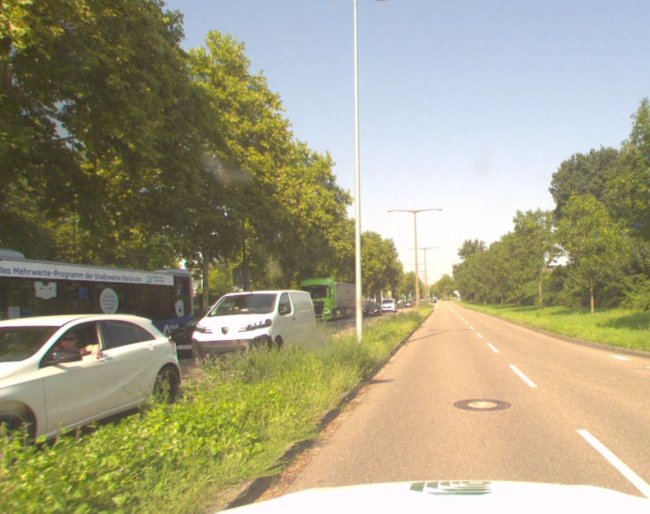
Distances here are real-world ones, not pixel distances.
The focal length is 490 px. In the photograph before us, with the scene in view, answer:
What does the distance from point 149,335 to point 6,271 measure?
6.77m

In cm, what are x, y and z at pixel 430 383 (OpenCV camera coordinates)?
(207, 243, 924)

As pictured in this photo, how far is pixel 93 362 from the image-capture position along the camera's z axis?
6.59 metres

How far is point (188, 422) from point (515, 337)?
59.3 feet

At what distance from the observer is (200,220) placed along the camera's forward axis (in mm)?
28196

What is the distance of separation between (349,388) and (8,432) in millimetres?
4081

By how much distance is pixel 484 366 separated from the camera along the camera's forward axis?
1134 cm

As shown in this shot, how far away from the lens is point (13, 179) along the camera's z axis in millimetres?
17992

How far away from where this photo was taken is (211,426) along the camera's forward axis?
4.79 metres

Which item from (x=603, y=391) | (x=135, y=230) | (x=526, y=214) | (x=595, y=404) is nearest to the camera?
(x=595, y=404)

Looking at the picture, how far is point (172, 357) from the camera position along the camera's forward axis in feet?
26.7

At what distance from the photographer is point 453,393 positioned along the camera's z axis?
26.8 ft

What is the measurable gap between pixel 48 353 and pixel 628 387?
27.7ft

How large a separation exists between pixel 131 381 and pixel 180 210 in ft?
72.3

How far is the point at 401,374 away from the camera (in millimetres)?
10622

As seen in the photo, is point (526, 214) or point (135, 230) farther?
point (526, 214)

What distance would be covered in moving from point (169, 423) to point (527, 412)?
448cm

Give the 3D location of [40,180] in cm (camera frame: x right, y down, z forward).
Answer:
(-847, -227, 1829)

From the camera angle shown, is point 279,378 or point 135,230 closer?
point 279,378

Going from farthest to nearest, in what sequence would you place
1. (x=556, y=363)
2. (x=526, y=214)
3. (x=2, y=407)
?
1. (x=526, y=214)
2. (x=556, y=363)
3. (x=2, y=407)

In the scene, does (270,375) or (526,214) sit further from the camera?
(526,214)

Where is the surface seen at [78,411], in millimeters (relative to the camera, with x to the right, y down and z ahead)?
(-2606, 1712, 6182)

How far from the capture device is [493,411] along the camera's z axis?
650cm
